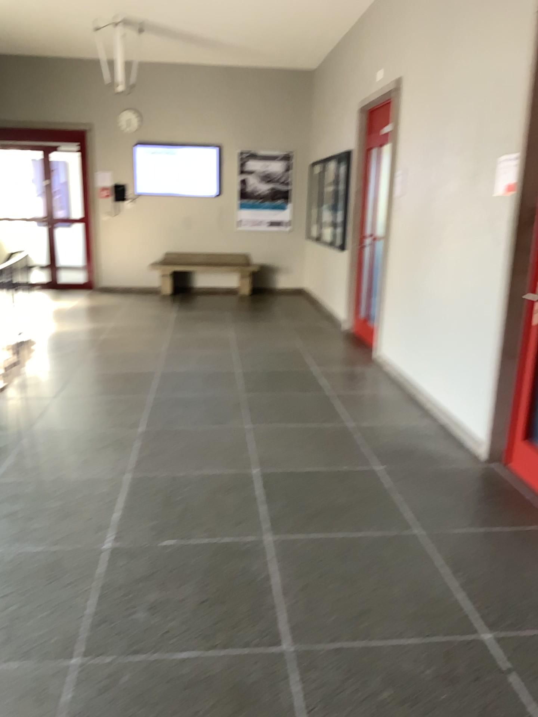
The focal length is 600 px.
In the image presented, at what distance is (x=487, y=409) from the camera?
3424 millimetres

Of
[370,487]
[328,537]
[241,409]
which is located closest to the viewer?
[328,537]

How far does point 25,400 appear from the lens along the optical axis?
14.3ft

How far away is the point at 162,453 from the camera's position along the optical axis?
11.6 feet

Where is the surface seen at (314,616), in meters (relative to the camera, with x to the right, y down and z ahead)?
(0.16, 0.94, 2.16)

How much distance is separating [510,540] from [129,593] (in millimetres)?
1664

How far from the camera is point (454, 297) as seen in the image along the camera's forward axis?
154 inches

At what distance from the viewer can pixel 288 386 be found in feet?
15.9

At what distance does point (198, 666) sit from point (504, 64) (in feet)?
10.7

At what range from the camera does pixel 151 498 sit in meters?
2.98

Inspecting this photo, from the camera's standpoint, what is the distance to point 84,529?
106 inches

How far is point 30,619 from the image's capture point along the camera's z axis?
2121mm

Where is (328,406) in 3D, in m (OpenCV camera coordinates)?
(0.42, 0.37, 4.42)

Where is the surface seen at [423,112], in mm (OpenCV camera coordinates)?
(1132, -1808, 4445)

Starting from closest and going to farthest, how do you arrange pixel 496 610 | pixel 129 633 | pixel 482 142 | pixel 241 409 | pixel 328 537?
pixel 129 633 → pixel 496 610 → pixel 328 537 → pixel 482 142 → pixel 241 409

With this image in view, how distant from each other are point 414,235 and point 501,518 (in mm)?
2449

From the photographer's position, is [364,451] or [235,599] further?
[364,451]

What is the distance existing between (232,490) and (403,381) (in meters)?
2.25

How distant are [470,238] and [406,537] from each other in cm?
191

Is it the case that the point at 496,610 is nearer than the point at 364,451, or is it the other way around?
the point at 496,610

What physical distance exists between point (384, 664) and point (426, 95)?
388 cm

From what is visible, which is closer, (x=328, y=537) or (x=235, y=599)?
(x=235, y=599)

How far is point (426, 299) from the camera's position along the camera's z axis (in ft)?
14.5
